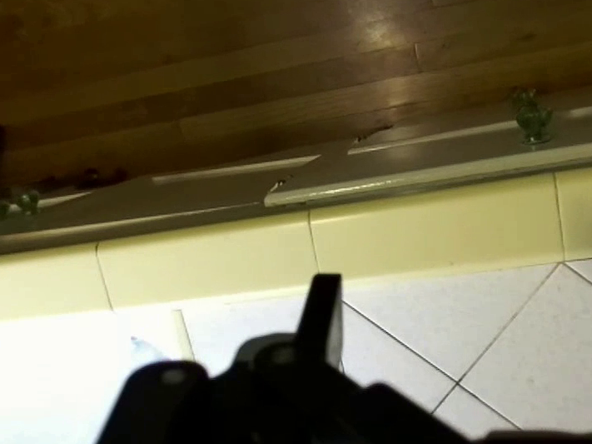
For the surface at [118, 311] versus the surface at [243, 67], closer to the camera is the surface at [118, 311].
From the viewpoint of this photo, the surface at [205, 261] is 42.2 centimetres away.
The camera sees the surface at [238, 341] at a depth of 44.0 centimetres.
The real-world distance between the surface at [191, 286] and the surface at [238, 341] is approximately 5.1 centimetres.
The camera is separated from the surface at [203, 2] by 130.7 centimetres.
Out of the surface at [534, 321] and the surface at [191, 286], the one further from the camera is the surface at [191, 286].
